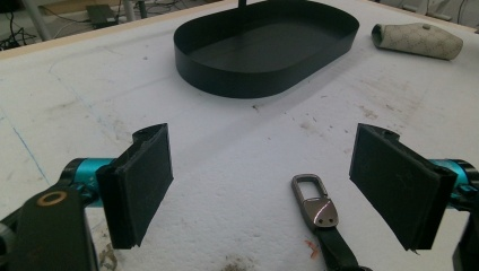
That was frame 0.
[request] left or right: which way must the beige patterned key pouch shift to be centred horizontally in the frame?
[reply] Left
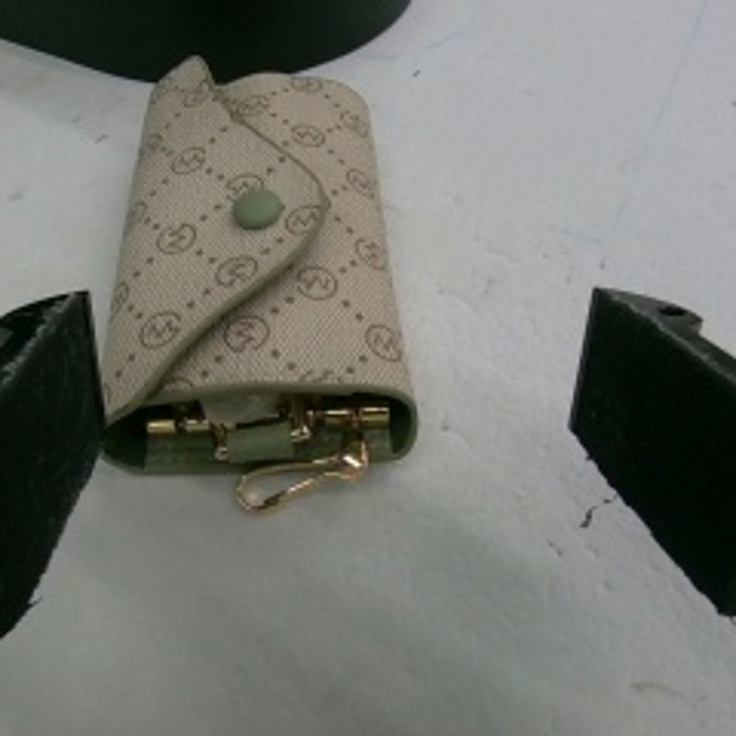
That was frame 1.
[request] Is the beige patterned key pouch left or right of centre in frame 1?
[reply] Left
